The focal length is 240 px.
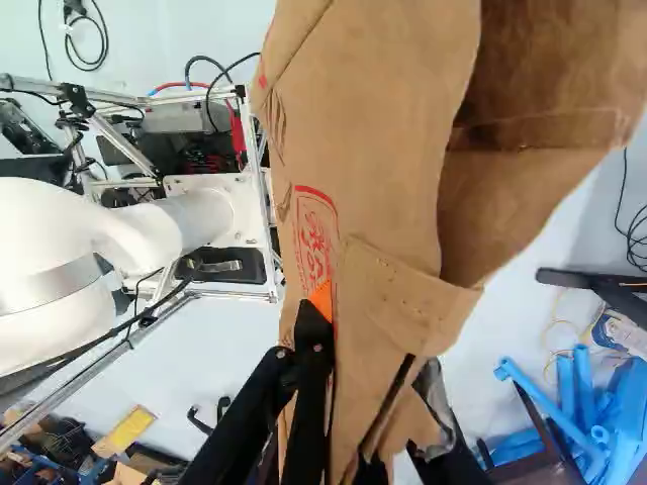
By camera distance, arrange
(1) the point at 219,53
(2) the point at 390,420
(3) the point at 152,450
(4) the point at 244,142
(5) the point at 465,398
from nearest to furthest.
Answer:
(2) the point at 390,420
(4) the point at 244,142
(1) the point at 219,53
(5) the point at 465,398
(3) the point at 152,450

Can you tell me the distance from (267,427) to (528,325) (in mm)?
1472

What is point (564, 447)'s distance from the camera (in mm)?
1158

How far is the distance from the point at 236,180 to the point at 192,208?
5.14 inches

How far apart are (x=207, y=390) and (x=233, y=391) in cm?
21.4

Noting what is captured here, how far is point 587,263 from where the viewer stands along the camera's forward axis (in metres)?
1.008

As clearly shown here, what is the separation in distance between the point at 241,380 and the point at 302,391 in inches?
74.78

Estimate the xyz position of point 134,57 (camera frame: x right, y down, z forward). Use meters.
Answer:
(-0.889, -0.882, 1.060)

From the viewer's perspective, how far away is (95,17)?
3.368ft

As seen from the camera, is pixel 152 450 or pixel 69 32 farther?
pixel 152 450

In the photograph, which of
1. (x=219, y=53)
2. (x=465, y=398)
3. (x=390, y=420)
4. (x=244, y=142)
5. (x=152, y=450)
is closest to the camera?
(x=390, y=420)

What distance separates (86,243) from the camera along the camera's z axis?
0.312 metres

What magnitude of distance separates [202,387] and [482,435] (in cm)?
193.0

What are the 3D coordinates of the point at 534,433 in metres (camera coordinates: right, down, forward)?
(1.150, 1.034, 1.346)

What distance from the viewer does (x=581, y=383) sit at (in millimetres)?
1154

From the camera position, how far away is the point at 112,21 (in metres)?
1.019

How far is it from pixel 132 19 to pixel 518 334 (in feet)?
7.529

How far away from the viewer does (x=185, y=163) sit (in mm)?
780

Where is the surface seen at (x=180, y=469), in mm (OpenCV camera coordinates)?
(-1351, 1930, 2111)

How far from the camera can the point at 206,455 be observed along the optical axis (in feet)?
0.273

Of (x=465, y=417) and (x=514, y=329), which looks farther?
(x=465, y=417)

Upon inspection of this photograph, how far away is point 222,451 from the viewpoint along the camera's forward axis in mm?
84

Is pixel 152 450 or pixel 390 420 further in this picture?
pixel 152 450
